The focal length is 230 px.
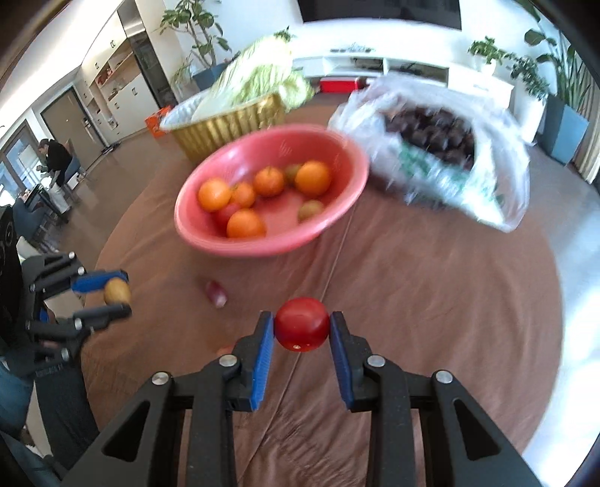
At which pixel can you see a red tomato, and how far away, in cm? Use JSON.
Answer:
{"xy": [302, 332], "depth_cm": 11.0}

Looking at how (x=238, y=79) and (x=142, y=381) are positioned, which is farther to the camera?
(x=238, y=79)

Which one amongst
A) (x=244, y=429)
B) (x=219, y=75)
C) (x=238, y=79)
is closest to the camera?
(x=244, y=429)

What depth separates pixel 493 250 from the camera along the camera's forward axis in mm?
173

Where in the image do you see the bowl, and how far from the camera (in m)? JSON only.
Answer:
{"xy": [259, 249], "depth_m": 0.155}

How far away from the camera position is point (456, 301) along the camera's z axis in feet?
0.522

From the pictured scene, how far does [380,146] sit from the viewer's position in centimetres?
19.4

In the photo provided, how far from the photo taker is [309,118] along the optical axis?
0.393 m

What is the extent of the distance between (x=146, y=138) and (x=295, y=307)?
3.708 m

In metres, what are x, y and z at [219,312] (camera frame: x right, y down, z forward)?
(-0.074, 0.048, 0.197)

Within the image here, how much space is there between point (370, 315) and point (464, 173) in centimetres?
16.8

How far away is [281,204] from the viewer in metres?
0.257

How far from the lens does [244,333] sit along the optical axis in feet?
0.597

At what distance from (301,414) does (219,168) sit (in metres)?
0.271

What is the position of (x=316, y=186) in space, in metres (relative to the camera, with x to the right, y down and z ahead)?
(0.017, -0.078, 0.234)

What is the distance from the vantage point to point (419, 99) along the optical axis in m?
0.228

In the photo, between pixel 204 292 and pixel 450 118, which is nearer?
pixel 204 292

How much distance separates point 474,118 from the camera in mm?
165

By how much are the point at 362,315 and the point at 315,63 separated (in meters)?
2.049
